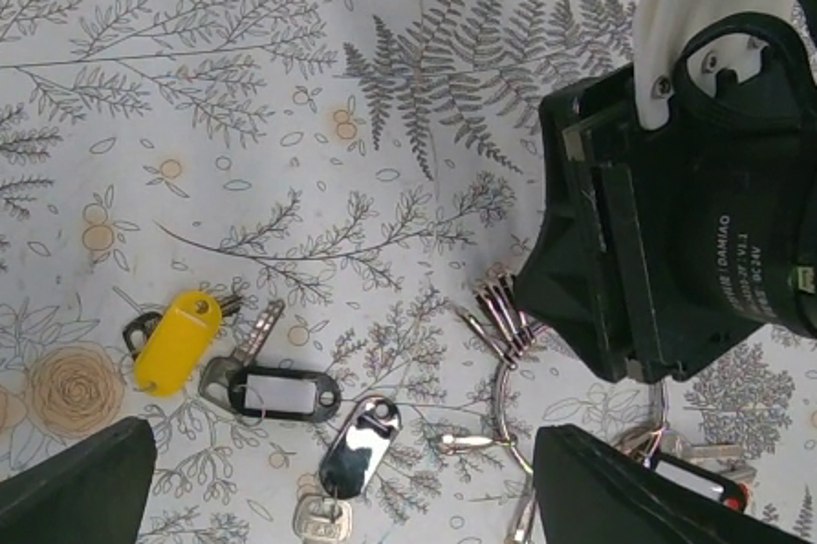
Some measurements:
> Someone behind the camera is looking at the plain black tag at 359,444. Which way should they turn their head to see the yellow tag at 174,339, left or right?
Options: right | left
left
> Which way should the wrist shift in the image, right or left, to go from hovering above the yellow tag at 174,339 to hovering above the plain black tag at 359,444?
Options: left | right
right
> If you slide a card upward over the picture from the bottom, which of the plain black tag at 359,444 or the yellow tag at 174,339 disappears sooner?
Options: the yellow tag | the plain black tag
the plain black tag
